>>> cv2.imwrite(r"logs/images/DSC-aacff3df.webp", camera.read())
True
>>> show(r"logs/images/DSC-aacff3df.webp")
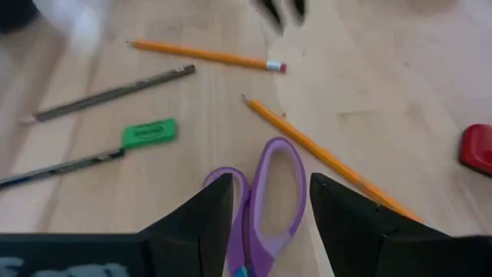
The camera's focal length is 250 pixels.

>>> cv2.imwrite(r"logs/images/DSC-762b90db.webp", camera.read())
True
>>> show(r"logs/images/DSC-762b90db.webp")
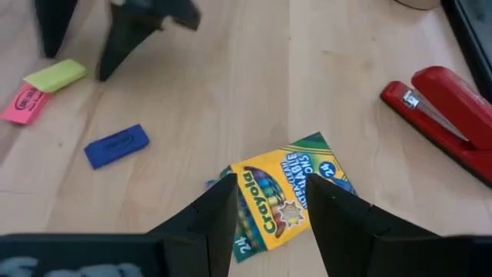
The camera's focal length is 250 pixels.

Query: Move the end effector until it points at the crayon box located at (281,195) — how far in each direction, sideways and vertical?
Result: You'd go 0.016 meters right and 0.058 meters down.
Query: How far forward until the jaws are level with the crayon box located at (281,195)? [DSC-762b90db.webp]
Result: The crayon box located at (281,195) is 0.079 meters ahead.
